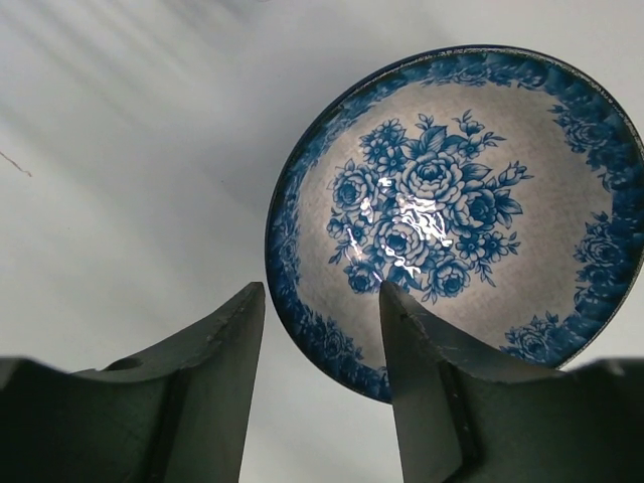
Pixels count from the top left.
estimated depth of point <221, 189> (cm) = 18.7
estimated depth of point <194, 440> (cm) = 6.8
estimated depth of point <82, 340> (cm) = 21.8
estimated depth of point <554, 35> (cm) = 16.1
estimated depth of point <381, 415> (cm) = 22.8
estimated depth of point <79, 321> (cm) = 21.5
